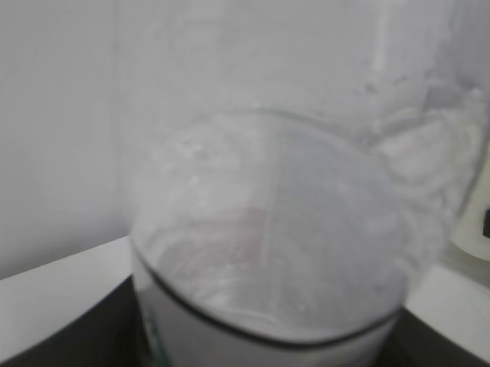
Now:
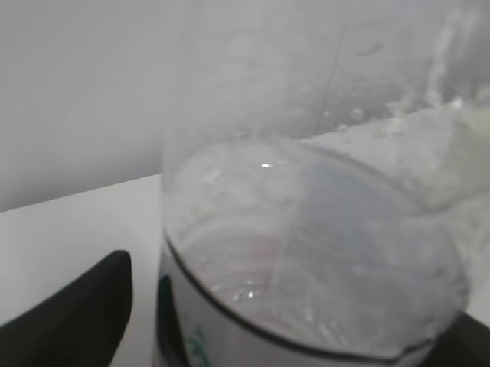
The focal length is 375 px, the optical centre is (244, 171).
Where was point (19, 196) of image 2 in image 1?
[26, 262]
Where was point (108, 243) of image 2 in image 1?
hidden
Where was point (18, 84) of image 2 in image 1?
[23, 162]
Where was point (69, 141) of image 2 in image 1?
[71, 207]
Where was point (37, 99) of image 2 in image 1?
[40, 173]
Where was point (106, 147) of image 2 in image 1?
[106, 207]
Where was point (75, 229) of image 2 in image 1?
[79, 293]
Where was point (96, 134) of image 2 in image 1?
[97, 197]
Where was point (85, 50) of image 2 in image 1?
[83, 124]
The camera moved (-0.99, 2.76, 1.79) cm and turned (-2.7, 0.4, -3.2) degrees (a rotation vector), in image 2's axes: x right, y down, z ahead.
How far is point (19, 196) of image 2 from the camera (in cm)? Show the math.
Same point in image 1: (26, 262)
Lens distortion: small
With the camera's turn undone = (26, 262) rotated by (2.7, -0.4, 3.2) degrees = (20, 232)
Shift in y = 232 - 196 = 36 px
Pixels from centre = 232 - 171 = 61 px
Depth = (focal length · move down - pixels from centre · move ahead) / shift = (375 · 2.76 - 61 · 1.79) / 36 = (1035 - 109.19) / 36 = 925.81 / 36 = 25.7 cm
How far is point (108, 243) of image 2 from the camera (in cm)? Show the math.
Same point in image 1: hidden, so can't triangulate
Depth by eye ≈ 23.8 cm
